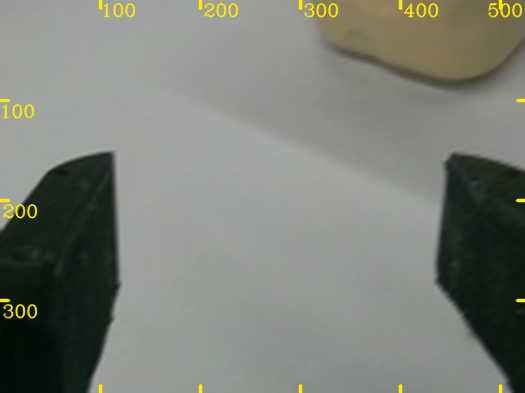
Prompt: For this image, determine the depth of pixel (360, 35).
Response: roughly 240 mm

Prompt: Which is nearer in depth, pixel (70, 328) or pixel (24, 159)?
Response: pixel (70, 328)

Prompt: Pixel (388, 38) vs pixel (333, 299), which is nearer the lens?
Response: pixel (333, 299)

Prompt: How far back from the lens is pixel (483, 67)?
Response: roughly 223 mm

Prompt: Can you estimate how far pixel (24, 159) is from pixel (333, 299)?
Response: roughly 150 mm

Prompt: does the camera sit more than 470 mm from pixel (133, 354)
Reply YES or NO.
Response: NO

